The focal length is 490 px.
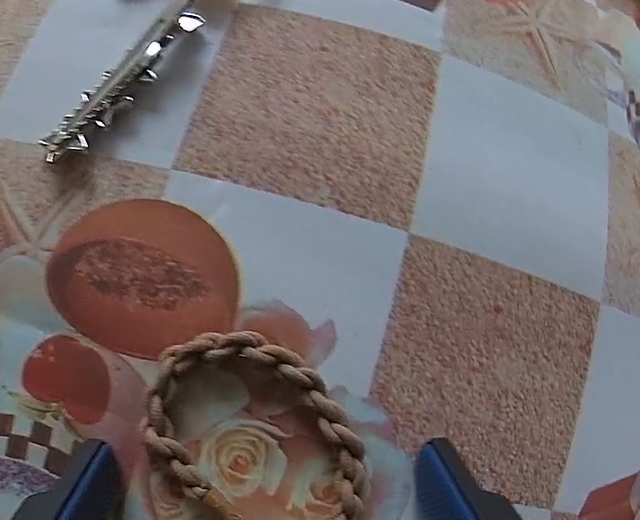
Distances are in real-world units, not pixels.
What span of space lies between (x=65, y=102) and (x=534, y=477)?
0.177m

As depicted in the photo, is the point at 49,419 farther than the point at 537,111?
No

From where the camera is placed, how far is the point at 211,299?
12.1 centimetres

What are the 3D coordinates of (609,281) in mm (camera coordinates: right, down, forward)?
(93, 4, 136)

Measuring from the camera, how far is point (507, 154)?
0.141 m

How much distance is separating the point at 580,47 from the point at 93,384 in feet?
0.660

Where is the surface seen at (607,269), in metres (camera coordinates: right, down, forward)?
(0.093, 0.000, 0.137)

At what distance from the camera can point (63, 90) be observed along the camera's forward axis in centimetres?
13.0

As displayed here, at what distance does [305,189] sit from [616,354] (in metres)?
0.108

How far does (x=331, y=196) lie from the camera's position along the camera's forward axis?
13.1 centimetres

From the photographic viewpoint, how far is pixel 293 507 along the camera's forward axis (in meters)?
0.112

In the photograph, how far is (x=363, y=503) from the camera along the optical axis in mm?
115

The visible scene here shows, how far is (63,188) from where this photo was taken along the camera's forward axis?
123 mm

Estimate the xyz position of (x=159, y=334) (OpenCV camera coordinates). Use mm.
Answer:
(-41, 19, 118)

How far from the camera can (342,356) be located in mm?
122

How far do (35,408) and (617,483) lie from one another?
0.177m

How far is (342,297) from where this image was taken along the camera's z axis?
125 mm

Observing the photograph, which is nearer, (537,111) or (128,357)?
(128,357)

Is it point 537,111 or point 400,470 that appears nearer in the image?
point 400,470

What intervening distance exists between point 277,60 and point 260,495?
12.2 cm
